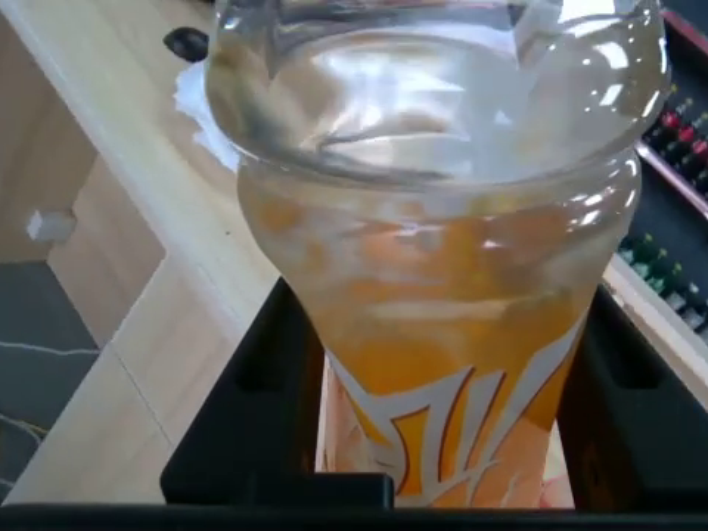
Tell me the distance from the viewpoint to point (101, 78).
roughly 48 cm

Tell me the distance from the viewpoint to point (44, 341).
roughly 133 cm

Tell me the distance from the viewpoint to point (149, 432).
roughly 46 cm

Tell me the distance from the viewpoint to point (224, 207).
roughly 46 cm

